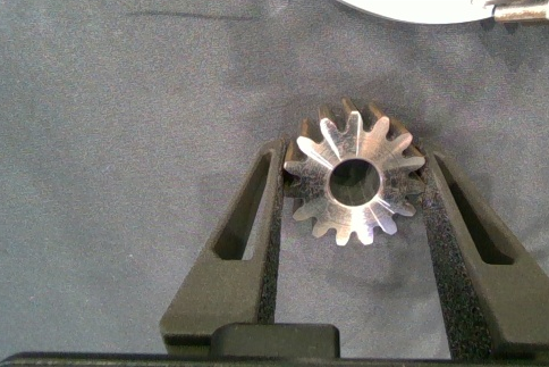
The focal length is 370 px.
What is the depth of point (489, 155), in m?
0.137
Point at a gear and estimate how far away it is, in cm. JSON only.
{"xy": [347, 180], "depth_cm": 11.9}
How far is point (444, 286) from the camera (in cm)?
9.3
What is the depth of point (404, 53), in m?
0.124
